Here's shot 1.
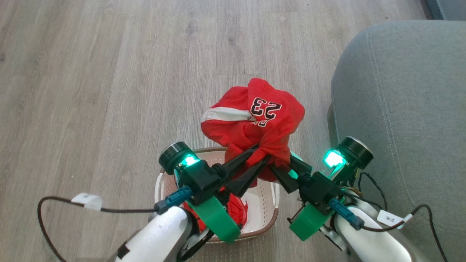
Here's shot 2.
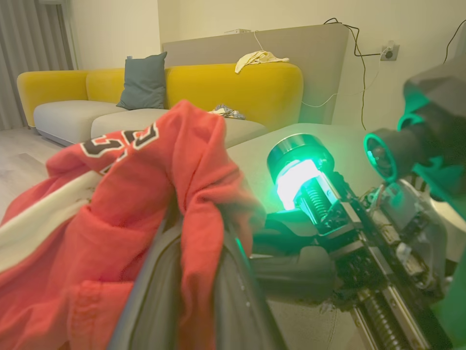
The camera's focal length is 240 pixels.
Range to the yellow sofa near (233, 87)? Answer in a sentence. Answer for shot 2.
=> The camera is 5.1 ft from the yellow sofa near (233, 87).
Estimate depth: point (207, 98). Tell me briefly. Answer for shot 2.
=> Roughly 5.4 ft.
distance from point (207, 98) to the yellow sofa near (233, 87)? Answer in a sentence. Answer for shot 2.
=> The distance is about 0.7 ft.
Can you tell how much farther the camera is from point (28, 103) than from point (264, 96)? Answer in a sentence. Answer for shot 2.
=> It's 2.5 ft deeper.
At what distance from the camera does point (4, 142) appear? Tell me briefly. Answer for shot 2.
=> 6.9 ft, roughly.
